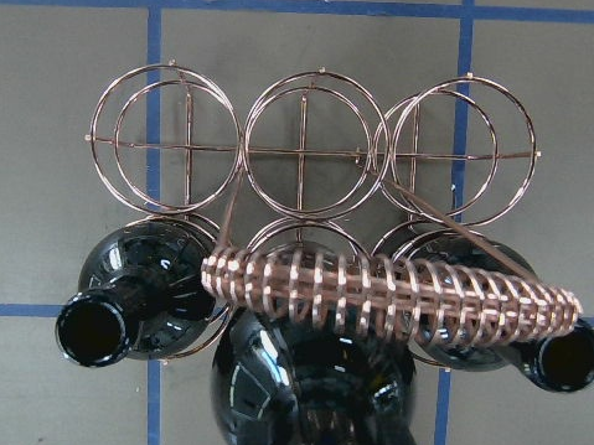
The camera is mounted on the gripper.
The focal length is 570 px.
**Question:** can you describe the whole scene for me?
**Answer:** a copper-colored wire rack with round rings and a coil-wrapped handle is seen from above, holding dark glossy bottles in its lower row. the three upper rings look empty. it all sits on a gray surface marked with a grid of blue lines.

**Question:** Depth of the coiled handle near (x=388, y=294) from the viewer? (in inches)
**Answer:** 5.1

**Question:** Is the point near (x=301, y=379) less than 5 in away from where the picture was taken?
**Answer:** No

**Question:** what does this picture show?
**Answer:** it's a top-down view of a copper wire bottle rack with dark bottles in it, on a gray surface with blue grid lines.

